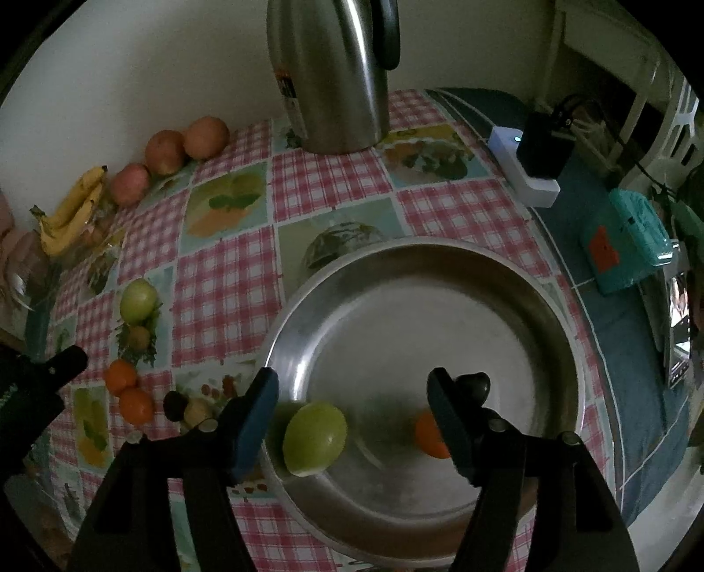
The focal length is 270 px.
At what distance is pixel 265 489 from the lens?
16.4 cm

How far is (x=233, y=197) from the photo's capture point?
278mm

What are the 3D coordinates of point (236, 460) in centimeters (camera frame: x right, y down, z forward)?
(-3.3, 4.6, 6.3)

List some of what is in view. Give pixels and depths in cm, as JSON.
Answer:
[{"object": "dark fruit", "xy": [474, 386], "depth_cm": 15.8}, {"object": "green apple", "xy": [313, 438], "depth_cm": 14.7}, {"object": "steel bowl", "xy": [519, 282], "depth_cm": 17.1}]

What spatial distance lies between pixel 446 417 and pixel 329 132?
29.6 cm

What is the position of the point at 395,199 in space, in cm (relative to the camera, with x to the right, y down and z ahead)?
(4.3, -9.9, 24.7)

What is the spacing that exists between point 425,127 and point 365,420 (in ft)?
1.137

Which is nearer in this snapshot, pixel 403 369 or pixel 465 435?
pixel 465 435

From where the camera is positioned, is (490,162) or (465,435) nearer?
(465,435)

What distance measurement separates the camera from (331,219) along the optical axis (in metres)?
0.247

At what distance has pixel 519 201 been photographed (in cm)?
23.2

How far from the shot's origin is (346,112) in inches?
9.43

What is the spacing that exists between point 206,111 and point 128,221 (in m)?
0.218

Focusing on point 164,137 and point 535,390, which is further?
point 164,137

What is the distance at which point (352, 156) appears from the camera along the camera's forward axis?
0.927ft

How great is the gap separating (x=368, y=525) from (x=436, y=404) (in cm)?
12.0

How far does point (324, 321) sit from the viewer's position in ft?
0.652

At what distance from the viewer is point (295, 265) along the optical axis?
0.233 m
